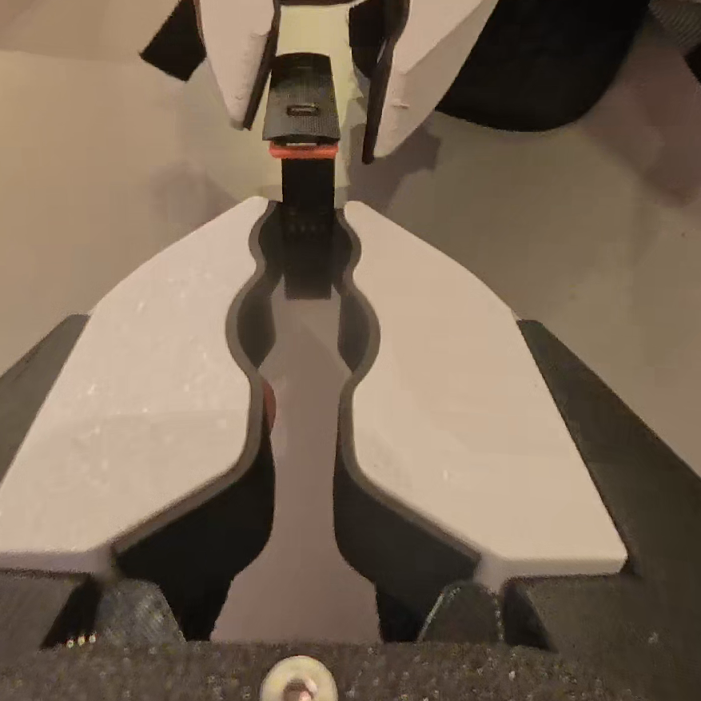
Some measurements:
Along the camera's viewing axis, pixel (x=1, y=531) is 66 mm out.
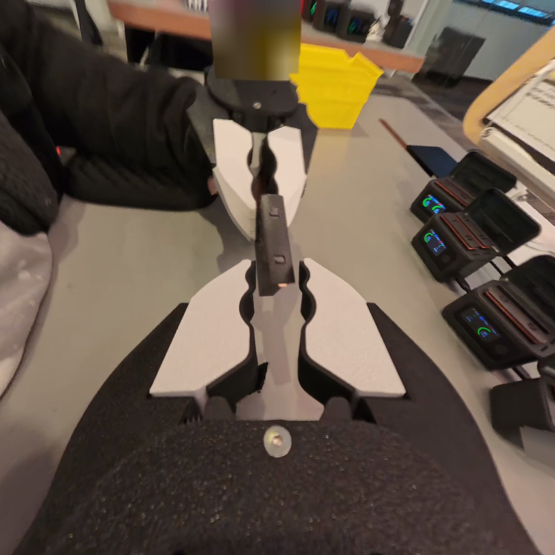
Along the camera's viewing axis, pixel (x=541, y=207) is 479 mm out.
